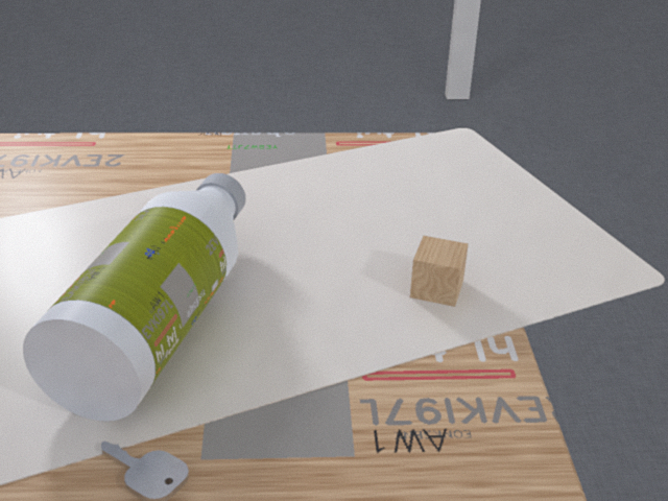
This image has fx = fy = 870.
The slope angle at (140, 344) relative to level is 61°.
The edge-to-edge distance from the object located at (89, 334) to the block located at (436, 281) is 10.1 centimetres.
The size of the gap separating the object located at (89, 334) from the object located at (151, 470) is 1.3 centimetres.
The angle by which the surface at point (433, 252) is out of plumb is 90°.
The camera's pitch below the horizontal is 34°.
